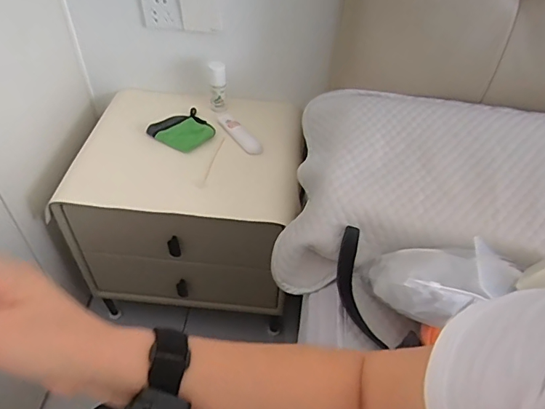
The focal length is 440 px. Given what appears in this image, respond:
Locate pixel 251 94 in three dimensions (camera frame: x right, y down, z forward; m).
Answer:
(-0.054, -0.287, 1.143)

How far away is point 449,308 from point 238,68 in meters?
0.801

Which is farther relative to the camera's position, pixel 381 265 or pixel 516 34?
pixel 516 34

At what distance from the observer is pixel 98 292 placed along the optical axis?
42.76 inches

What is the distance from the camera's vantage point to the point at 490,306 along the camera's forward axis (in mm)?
282

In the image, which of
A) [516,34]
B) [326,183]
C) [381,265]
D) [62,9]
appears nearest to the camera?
[381,265]

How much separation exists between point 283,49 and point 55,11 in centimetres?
51.4

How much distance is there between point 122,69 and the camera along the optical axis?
109.3 centimetres

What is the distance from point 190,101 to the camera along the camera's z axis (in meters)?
1.065

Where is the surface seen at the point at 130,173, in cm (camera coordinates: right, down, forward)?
(-29.5, -6.4, 91.2)

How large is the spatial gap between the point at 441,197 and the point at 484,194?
0.072 m

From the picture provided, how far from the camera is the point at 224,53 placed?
107.3cm

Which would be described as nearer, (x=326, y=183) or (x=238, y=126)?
(x=326, y=183)

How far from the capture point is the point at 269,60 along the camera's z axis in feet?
3.514

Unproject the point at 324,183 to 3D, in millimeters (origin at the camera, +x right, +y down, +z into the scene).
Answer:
(86, -36, 729)

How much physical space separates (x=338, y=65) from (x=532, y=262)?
612mm

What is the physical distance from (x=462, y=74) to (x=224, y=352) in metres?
0.918

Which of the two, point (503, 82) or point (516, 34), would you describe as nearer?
point (516, 34)

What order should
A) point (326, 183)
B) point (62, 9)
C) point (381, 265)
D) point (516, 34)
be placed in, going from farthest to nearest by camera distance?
1. point (62, 9)
2. point (516, 34)
3. point (326, 183)
4. point (381, 265)

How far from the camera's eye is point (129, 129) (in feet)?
3.260

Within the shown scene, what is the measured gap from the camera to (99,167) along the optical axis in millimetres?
909

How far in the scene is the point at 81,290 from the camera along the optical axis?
1064 millimetres

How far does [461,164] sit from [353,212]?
8.30 inches
